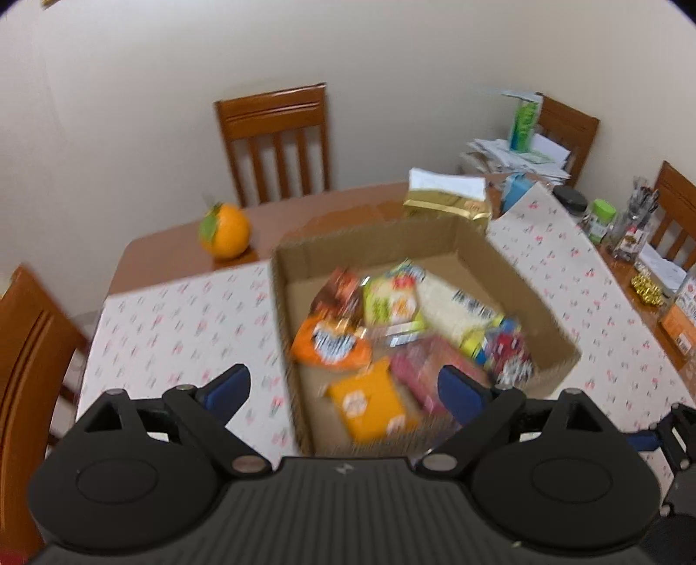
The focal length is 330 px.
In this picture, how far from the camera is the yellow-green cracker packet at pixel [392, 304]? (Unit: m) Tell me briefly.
The yellow-green cracker packet at pixel [392, 304] sits 0.328m from the camera.
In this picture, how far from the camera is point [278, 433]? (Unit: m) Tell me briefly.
Point [278, 433] sits 0.281m from the camera.
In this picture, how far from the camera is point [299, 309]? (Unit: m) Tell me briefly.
Point [299, 309] sits 0.373m from the camera.
